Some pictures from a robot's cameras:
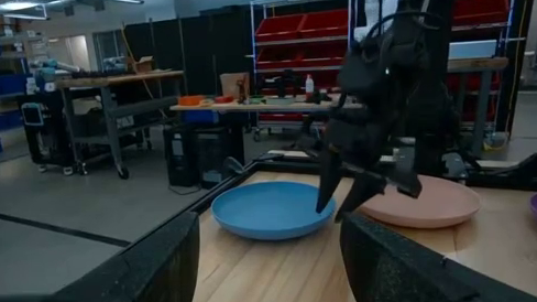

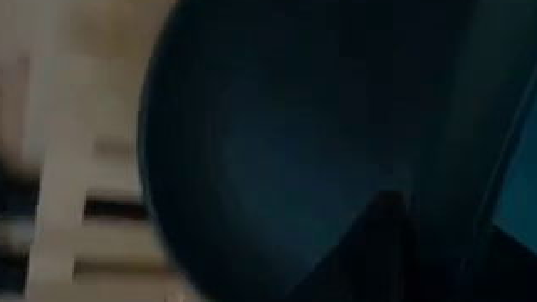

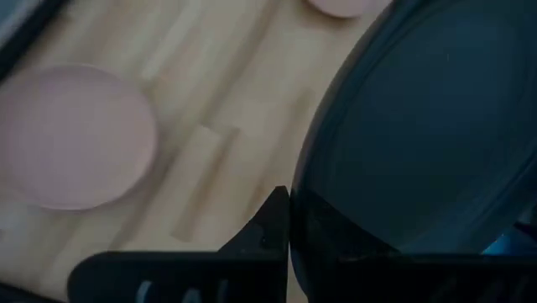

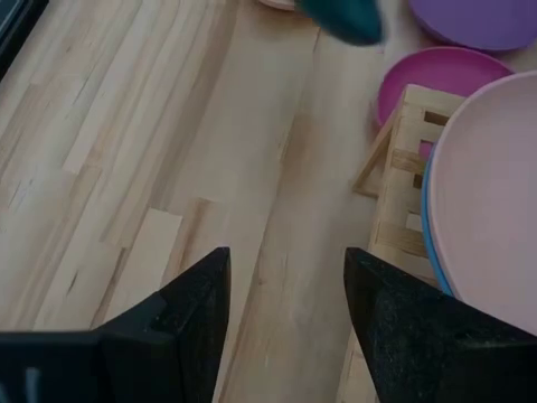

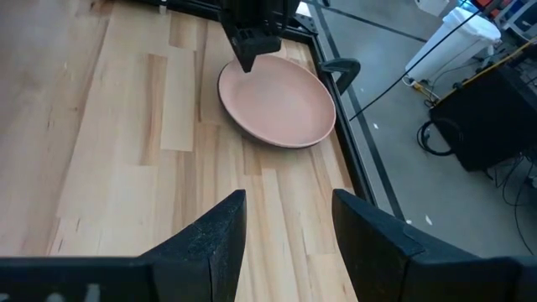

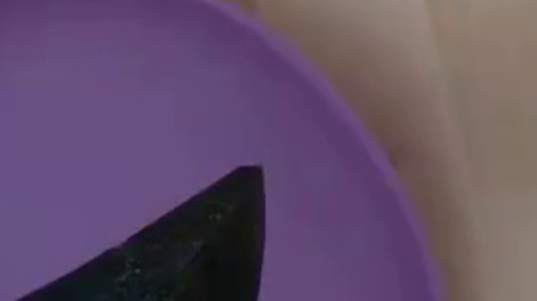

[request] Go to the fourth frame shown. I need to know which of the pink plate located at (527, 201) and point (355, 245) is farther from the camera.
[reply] Point (355, 245) is further away.
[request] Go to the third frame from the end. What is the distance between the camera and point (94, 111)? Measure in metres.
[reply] About 0.45 m.
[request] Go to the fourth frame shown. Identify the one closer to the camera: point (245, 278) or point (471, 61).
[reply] Going with point (245, 278).
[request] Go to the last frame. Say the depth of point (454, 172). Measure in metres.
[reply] Somewhere near 0.16 m.
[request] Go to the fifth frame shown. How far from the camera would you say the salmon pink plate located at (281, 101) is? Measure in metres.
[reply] Looks like 0.48 m.
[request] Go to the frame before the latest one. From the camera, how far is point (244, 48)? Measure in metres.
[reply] It's about 0.34 m away.
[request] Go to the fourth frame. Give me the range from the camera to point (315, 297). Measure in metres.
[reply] I'd estimate 0.38 m.
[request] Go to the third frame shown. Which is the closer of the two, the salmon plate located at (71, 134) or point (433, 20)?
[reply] Point (433, 20), I think.
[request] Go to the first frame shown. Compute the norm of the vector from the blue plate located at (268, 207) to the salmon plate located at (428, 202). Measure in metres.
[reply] About 0.27 m.
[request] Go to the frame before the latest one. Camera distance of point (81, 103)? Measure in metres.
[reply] Its depth is about 0.34 m.
